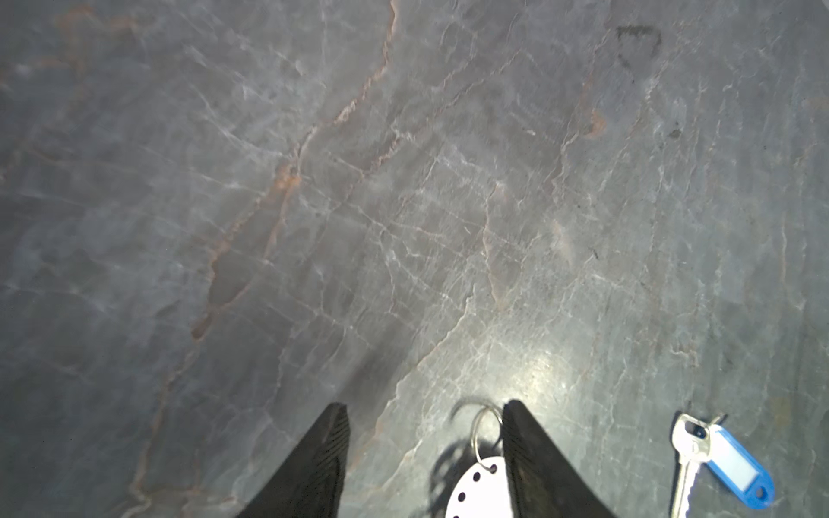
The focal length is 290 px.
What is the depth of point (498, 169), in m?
0.16
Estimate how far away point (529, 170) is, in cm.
16.4
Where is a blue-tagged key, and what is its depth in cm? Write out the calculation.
Location: (732, 465)
Opposite edges: (722, 481), (749, 455)
Size in the image = √((749 - 722)² + (481 - 455)²) = 37 px
Real size ≈ 2.2 cm
Depth = focal length × real size / size in the image = 290 × 2.2 / 37 = 17.2 cm
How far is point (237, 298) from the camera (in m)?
0.12
